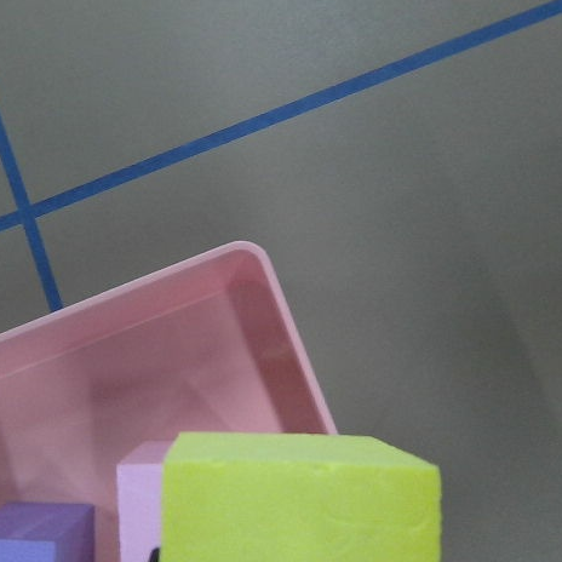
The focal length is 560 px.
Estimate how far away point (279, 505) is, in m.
0.12
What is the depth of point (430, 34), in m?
0.37
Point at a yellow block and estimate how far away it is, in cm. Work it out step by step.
Position in the image: (299, 495)
Edges: (161, 497), (441, 497)
Span in the image = 441 − 161 = 280 px
Physical span ≈ 5.9 cm
Distance from the camera = focal length × physical span / span in the image = 560 × 5.9 / 280 = 11.8 cm
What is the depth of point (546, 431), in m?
0.35
